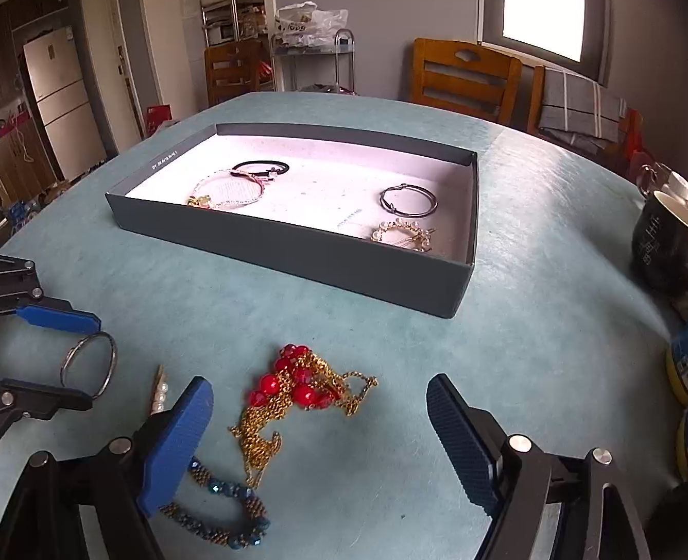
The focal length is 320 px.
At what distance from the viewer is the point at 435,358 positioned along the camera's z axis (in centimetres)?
15.7

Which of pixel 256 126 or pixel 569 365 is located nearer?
pixel 569 365

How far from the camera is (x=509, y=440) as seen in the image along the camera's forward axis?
0.069 meters

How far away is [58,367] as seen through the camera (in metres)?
0.139

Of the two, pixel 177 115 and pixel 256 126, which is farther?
pixel 177 115

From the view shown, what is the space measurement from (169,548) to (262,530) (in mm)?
45

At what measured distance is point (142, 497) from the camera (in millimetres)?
49

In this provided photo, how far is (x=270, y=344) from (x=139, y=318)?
93 mm

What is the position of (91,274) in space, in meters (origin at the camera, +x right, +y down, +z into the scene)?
(-0.209, -0.009, 0.203)

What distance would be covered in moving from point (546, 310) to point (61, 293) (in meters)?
0.371

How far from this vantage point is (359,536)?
0.313 ft

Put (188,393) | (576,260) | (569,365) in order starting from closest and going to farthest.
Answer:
(188,393), (569,365), (576,260)

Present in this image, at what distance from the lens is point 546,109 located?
77.3 centimetres

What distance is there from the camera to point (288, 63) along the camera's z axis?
1288mm

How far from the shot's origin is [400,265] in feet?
0.523

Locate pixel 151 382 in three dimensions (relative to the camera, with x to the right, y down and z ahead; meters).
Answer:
(-0.103, 0.054, 0.141)

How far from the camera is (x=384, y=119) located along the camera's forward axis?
442 millimetres

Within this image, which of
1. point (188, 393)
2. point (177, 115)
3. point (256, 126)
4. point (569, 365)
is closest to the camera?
point (188, 393)

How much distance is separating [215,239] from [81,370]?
127mm

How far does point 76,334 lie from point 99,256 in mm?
91

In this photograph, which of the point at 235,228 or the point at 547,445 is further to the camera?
the point at 235,228

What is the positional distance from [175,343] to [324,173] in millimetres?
209

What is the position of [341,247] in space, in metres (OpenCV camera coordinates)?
(-0.001, -0.017, 0.165)
